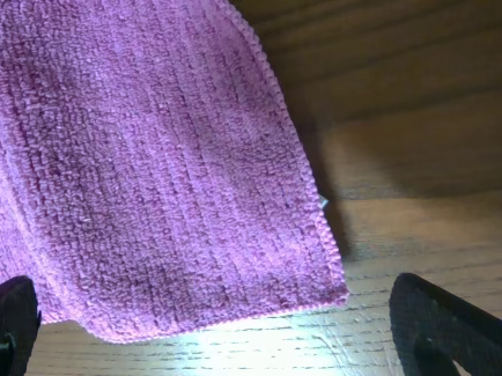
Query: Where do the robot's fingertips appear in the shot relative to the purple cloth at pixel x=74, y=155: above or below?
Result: below
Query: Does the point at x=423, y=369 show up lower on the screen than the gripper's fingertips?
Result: yes
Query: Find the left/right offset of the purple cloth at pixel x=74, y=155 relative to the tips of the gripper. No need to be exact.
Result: 5 centimetres to the left
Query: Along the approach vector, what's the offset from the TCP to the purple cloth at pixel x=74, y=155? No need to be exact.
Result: 6 centimetres
